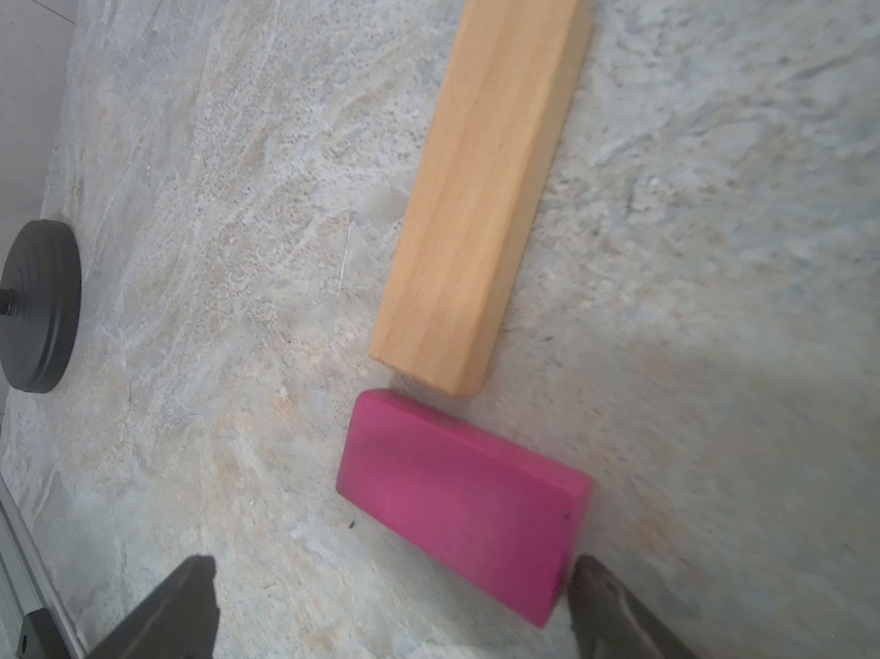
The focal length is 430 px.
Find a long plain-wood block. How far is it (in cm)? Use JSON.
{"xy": [523, 30], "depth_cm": 10.0}
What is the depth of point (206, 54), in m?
0.217
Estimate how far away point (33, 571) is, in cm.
29.2
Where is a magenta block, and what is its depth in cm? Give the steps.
Pixel: (472, 495)
Opposite edges: (343, 455), (571, 554)
Size in the image = sqrt((571 - 343)**2 + (554 - 455)**2) = 249 px
Physical size ~ 6.1 cm
Distance = focal length * physical size / size in the image = 430 * 6.1 / 249 = 10.5 cm
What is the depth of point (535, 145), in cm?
9.8
